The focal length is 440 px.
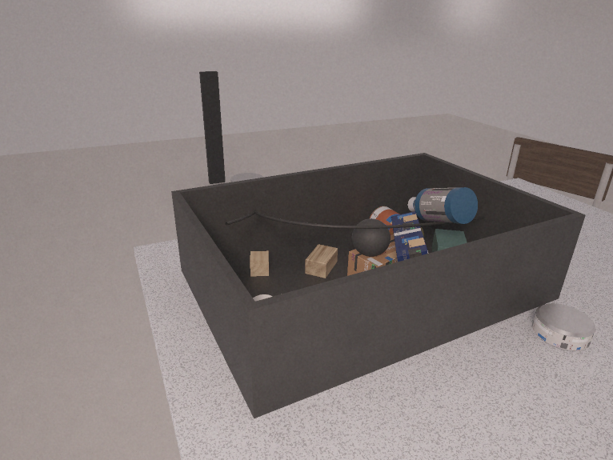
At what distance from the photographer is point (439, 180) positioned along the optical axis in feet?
3.314

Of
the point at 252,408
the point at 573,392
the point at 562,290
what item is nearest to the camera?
the point at 252,408

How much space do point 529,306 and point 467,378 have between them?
0.754 feet

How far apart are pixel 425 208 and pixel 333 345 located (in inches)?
13.77

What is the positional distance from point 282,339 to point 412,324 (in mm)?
213

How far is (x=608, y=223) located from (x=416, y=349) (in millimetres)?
770

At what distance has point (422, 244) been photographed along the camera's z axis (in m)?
0.690

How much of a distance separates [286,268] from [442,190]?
335mm

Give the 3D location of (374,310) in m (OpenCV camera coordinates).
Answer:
(0.091, 0.107, 0.586)

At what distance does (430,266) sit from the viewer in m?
0.604

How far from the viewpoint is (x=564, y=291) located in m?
0.836

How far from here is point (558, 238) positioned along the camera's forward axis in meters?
0.730

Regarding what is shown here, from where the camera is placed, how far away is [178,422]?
1.825 ft

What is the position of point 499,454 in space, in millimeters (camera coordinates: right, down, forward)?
(229, 266, 525)

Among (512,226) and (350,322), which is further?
(512,226)

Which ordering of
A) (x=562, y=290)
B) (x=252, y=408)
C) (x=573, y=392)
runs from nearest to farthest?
(x=252, y=408) < (x=573, y=392) < (x=562, y=290)

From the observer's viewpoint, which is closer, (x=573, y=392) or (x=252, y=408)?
(x=252, y=408)

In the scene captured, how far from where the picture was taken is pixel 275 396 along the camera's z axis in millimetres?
565

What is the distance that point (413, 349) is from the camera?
66.4 centimetres

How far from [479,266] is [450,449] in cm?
25.9

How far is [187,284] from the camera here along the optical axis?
83.5 cm

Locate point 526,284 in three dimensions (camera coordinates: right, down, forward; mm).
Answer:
(371, 92, 741)
